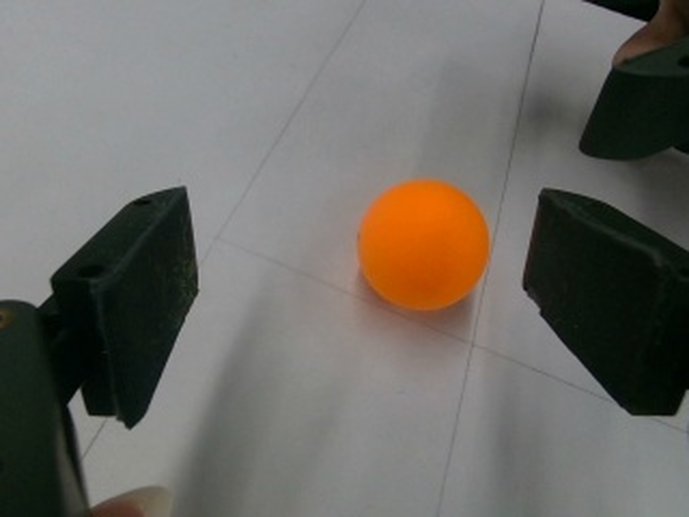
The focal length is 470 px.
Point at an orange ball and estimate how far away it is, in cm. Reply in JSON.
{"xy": [425, 233], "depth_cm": 13.0}
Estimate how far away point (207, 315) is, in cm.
14.3
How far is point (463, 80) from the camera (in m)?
0.23
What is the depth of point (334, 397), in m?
0.14
